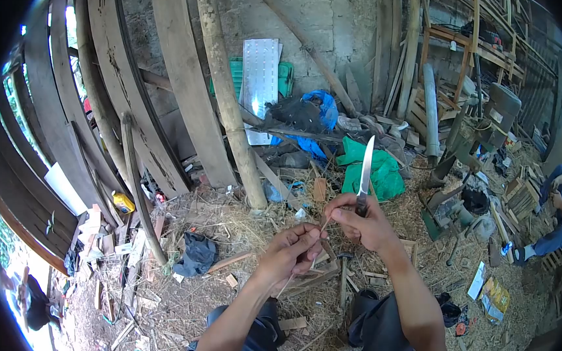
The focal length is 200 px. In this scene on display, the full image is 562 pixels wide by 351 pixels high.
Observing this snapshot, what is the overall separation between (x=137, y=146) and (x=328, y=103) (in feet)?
3.952

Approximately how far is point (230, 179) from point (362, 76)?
1161 mm

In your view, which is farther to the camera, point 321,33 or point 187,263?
point 321,33

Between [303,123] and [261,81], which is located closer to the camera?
[303,123]

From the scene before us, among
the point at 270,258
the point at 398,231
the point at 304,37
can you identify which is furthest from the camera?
the point at 304,37

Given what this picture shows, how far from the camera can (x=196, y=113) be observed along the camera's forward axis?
0.883 meters

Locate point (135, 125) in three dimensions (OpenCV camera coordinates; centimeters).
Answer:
(-77.3, -27.1, 84.0)

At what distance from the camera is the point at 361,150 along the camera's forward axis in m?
0.901

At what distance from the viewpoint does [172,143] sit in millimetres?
1105

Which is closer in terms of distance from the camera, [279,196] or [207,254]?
[207,254]

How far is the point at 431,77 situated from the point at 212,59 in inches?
53.23

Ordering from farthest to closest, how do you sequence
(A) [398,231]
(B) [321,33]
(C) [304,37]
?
(B) [321,33] > (C) [304,37] > (A) [398,231]

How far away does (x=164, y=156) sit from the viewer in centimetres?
99.9

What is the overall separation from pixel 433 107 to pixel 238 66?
127.1 centimetres

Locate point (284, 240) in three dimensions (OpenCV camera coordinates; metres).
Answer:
(0.004, 0.098, 0.294)

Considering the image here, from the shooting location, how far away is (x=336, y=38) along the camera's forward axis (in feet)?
3.614

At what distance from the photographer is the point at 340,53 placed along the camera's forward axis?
118.7cm

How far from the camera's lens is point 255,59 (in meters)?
1.078

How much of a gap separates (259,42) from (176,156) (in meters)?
0.860

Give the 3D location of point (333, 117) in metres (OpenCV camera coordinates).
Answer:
(0.322, -0.358, 1.180)

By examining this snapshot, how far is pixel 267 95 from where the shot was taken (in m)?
1.142

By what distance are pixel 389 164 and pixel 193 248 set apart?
41.29 inches

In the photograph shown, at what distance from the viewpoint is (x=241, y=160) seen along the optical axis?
0.865m
